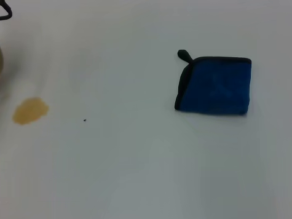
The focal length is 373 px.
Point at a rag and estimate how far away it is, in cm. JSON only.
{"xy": [216, 86], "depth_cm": 59.5}
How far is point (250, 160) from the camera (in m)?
0.540
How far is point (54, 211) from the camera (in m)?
0.519
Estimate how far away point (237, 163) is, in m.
0.539
